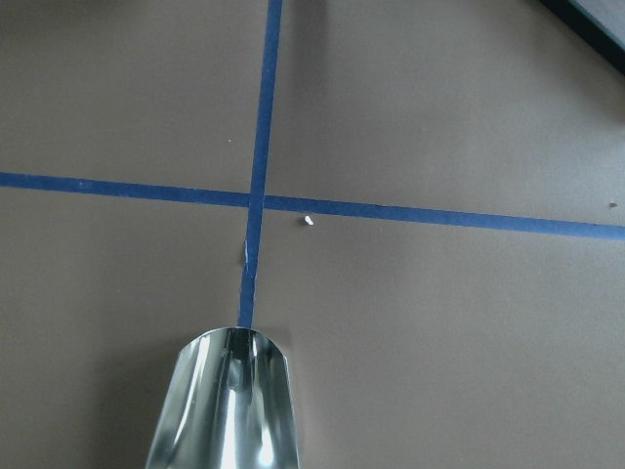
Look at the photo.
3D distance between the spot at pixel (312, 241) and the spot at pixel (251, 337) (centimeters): 7.9
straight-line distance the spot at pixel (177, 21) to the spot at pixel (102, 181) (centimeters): 12.7
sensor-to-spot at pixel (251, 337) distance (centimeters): 31.3
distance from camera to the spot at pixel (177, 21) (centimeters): 32.6
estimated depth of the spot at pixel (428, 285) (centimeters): 32.5
